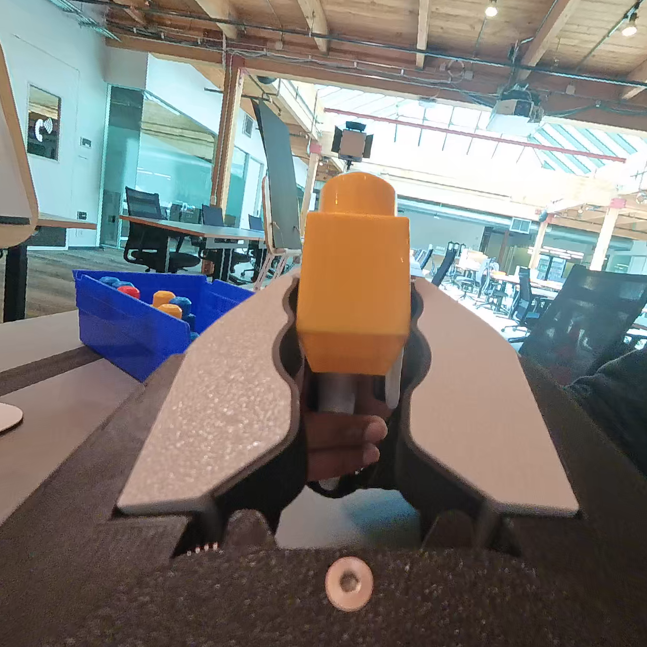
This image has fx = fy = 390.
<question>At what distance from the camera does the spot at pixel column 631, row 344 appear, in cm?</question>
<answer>Approximately 235 cm.</answer>
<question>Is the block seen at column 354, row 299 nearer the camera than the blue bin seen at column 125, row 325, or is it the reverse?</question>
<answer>The block.</answer>
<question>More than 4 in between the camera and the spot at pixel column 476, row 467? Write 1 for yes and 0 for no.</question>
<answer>0</answer>
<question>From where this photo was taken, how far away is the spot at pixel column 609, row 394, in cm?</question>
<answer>Approximately 33 cm.</answer>
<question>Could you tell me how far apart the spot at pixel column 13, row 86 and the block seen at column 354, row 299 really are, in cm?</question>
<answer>Approximately 629 cm.</answer>
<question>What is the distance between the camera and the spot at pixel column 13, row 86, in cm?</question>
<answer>Approximately 466 cm.</answer>
